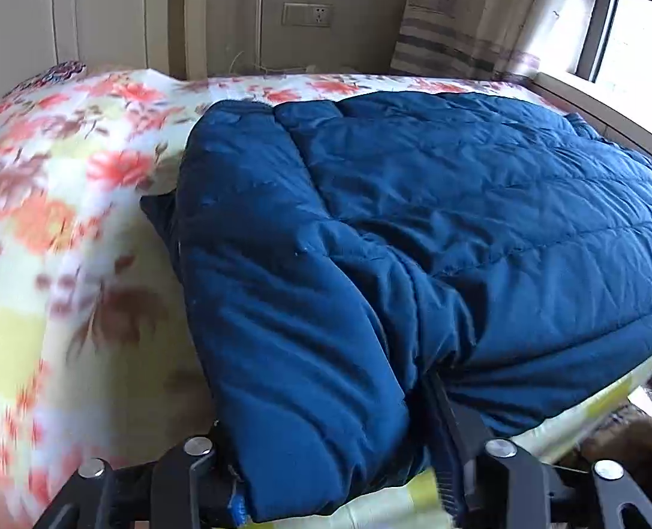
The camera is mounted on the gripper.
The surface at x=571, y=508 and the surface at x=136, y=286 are 22.7 cm apart.
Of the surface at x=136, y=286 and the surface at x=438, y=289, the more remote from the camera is the surface at x=136, y=286.
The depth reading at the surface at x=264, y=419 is 7.8 cm.
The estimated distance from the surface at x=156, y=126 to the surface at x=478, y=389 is 42.0 cm.
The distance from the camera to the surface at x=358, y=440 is 8.2 cm.
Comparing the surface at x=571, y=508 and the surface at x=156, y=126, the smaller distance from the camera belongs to the surface at x=571, y=508.
